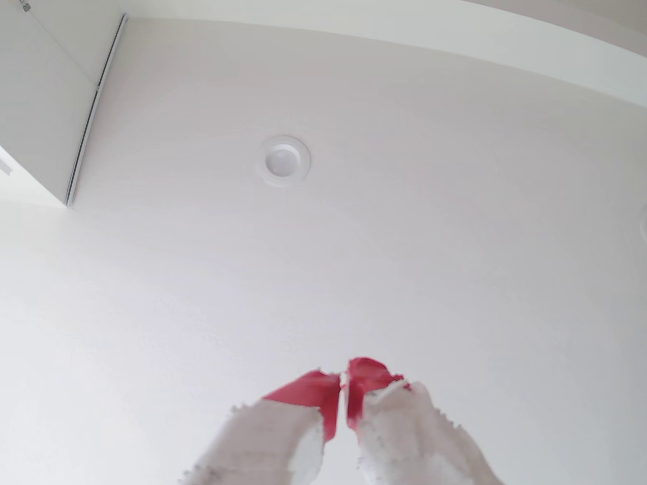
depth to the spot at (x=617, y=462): 47.3 centimeters
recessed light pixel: (x=284, y=159)
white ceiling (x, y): (x=156, y=296)
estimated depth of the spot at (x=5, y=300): 49.3 centimeters
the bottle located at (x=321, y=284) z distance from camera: Bottle not visible
